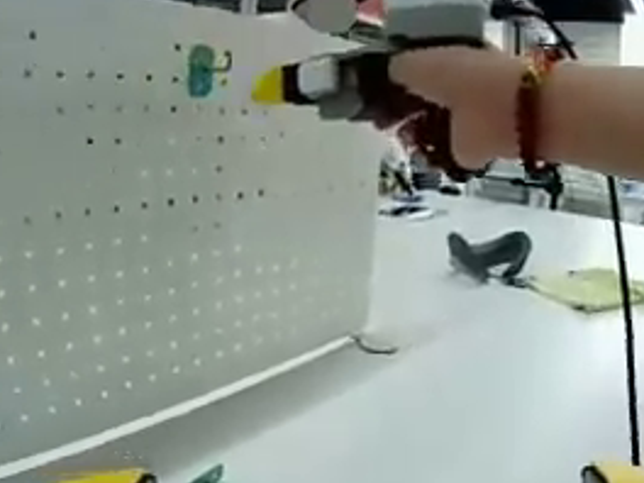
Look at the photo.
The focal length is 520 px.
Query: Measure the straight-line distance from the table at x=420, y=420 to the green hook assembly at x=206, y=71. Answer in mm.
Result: About 382 mm
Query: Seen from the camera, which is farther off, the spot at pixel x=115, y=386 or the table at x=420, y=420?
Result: The table at x=420, y=420
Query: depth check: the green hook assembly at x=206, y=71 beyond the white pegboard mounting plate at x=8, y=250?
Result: Yes
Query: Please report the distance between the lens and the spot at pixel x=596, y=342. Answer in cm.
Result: About 66.3 cm
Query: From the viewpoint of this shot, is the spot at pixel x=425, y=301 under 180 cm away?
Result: Yes
